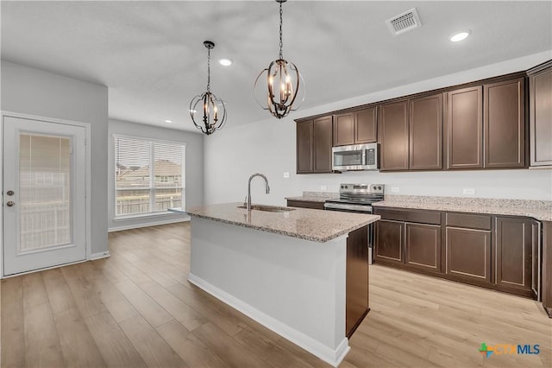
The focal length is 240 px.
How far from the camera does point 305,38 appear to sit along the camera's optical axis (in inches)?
101

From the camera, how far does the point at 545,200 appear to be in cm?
280

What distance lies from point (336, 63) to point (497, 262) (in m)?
2.98

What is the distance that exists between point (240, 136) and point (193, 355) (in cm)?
541

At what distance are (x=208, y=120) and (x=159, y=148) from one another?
16.0 feet

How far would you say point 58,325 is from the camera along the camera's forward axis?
2.11 metres

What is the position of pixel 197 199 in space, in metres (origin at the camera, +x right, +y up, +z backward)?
(-2.49, -0.50, -7.64)

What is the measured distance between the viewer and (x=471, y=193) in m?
3.27

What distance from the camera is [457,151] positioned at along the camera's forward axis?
3145mm

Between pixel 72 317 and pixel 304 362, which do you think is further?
pixel 72 317

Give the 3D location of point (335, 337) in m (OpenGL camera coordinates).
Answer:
(0.41, -1.07, -1.70)

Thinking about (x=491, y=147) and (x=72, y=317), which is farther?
(x=491, y=147)

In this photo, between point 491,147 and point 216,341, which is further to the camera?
point 491,147

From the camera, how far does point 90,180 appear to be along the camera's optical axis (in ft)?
12.5

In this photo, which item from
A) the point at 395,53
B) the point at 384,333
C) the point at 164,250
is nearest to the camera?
the point at 384,333

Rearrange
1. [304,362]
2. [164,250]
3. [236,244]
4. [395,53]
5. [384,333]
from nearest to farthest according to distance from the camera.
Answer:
[304,362]
[384,333]
[236,244]
[395,53]
[164,250]

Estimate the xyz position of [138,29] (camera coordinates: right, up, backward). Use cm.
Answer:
(-138, 154, -243)

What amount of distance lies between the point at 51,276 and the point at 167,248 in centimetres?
160

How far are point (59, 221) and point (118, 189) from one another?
2666 mm

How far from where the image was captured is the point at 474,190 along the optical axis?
3.25 meters

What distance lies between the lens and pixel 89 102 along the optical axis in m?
3.77

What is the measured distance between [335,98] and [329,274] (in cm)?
361

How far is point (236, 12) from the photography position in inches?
85.2
